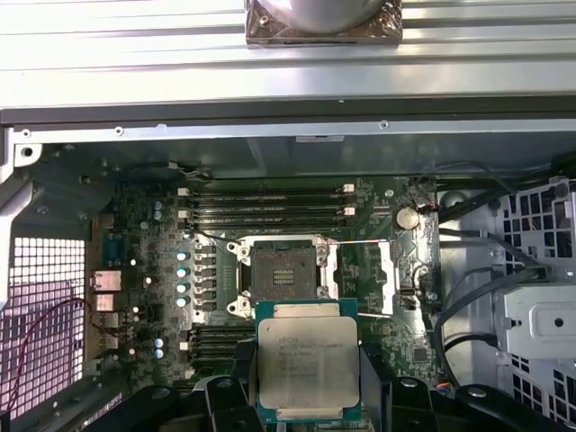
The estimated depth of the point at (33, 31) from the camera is 360 millimetres.
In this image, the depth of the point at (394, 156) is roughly 267 millimetres.
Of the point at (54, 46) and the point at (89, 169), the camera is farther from the point at (54, 46).
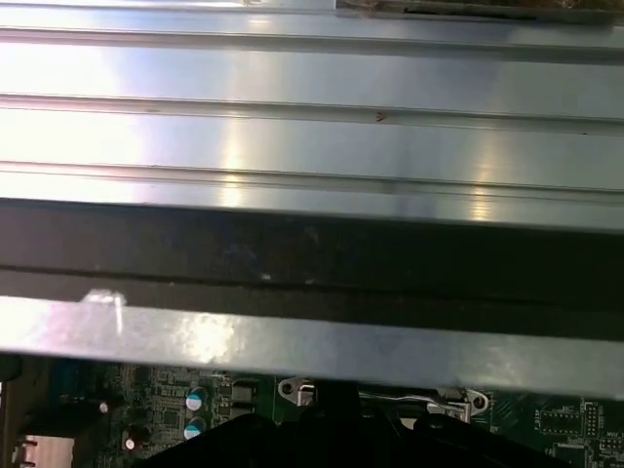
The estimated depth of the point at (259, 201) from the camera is 224 millimetres.
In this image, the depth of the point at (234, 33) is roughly 224 millimetres.
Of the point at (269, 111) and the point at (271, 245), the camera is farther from the point at (269, 111).
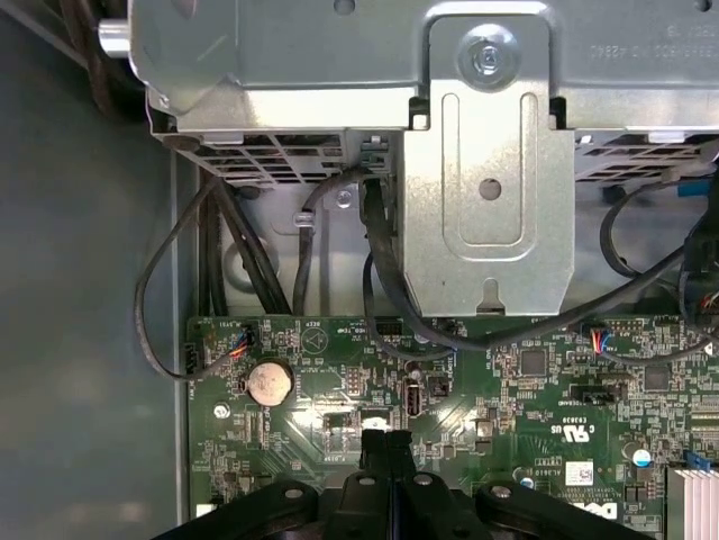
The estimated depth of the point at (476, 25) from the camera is 124 millimetres.
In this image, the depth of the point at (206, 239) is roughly 222 millimetres.
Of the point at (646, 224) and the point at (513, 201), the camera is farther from the point at (646, 224).
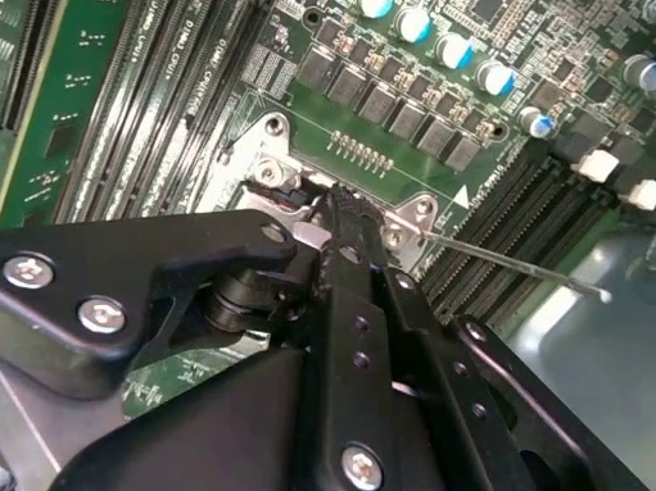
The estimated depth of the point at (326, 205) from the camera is 151 millimetres.
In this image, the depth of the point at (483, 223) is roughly 171 millimetres.
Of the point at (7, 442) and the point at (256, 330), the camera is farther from the point at (256, 330).
